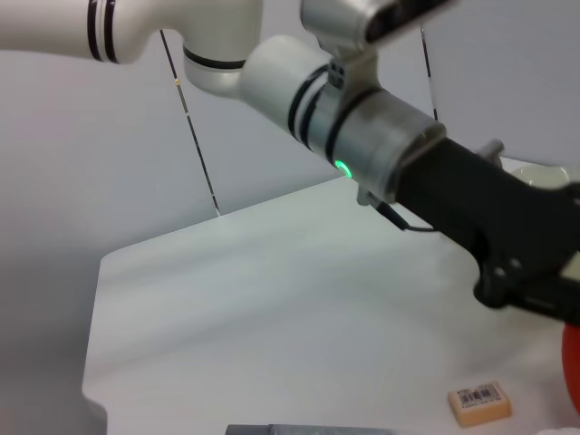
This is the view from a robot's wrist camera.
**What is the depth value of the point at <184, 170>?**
The depth is 0.868 meters.

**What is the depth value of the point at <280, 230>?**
The depth is 0.739 meters.

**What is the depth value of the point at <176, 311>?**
The depth is 0.579 meters.

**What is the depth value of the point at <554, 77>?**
The depth is 0.664 meters.

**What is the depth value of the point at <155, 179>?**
The depth is 0.861 meters.

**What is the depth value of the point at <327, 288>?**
The depth is 0.540 meters.

